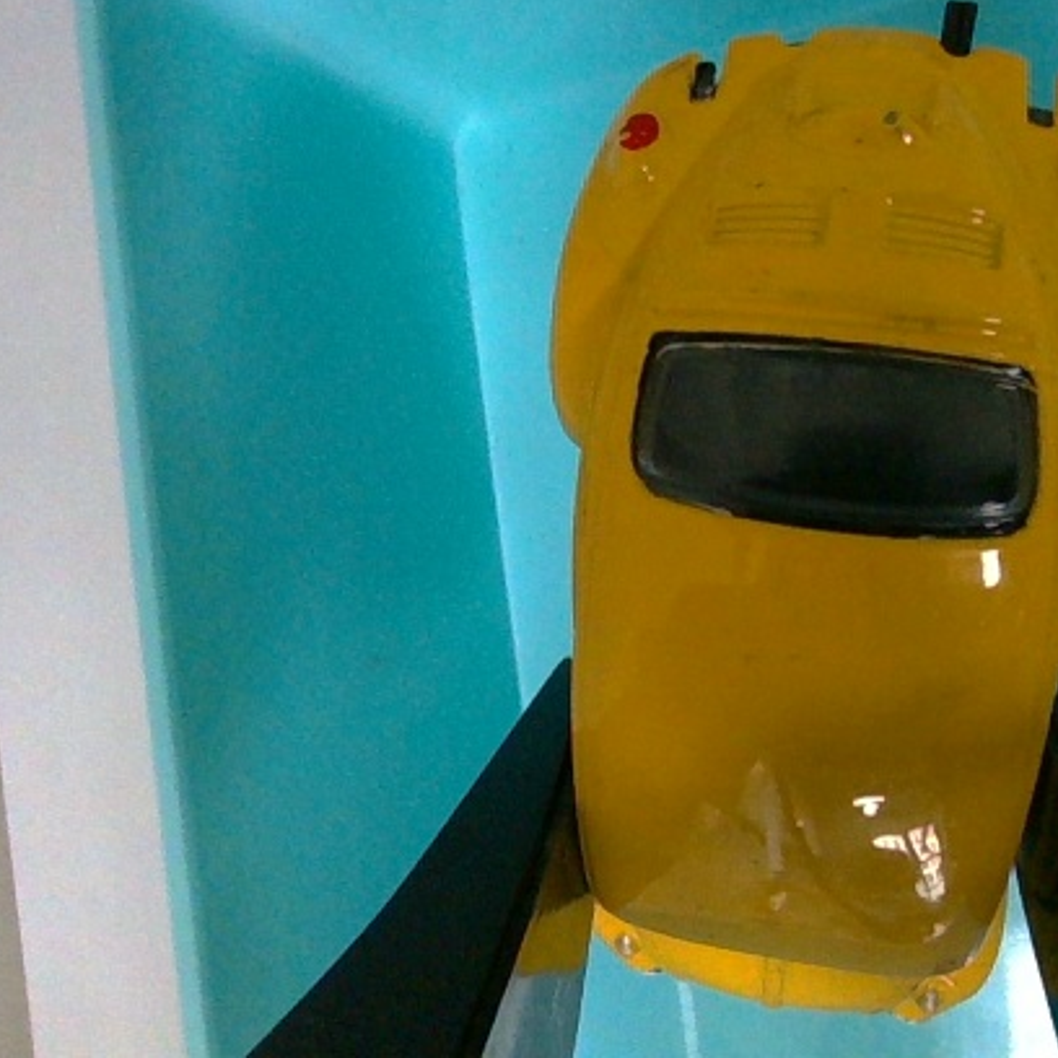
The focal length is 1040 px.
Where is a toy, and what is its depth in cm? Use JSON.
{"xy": [831, 540], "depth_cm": 6.9}
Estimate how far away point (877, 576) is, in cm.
6.9
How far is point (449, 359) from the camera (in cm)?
23.8
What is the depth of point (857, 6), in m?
0.221
